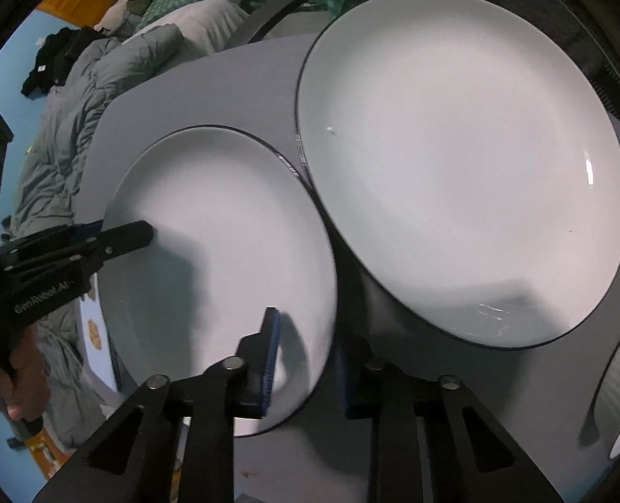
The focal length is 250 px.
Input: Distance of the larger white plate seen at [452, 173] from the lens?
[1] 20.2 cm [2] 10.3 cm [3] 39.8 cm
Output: 2
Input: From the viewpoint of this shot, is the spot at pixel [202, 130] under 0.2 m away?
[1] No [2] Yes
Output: 2
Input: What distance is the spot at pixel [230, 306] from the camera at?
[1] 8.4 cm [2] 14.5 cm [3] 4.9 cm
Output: 2
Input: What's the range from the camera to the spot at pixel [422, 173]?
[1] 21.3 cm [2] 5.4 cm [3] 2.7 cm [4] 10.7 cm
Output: 4
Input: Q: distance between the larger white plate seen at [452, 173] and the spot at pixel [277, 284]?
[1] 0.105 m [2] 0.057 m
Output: 1
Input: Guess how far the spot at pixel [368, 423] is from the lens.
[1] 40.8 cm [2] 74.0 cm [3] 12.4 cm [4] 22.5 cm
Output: 3
